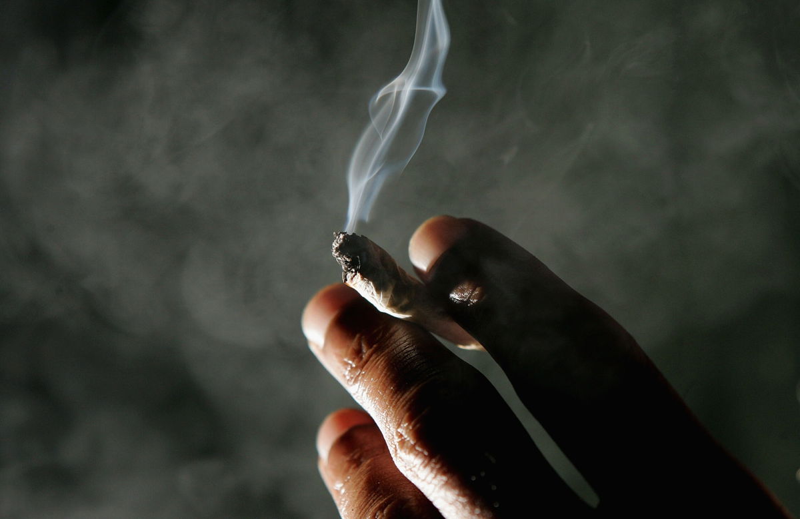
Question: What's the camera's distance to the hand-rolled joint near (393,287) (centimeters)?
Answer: 9.6 centimeters

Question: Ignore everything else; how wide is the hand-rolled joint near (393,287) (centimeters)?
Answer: 0.8 centimeters

